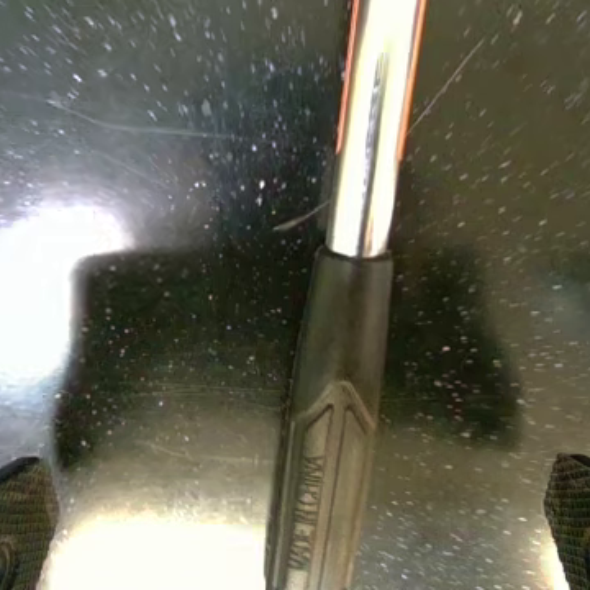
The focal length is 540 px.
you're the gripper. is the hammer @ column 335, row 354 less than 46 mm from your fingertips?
yes
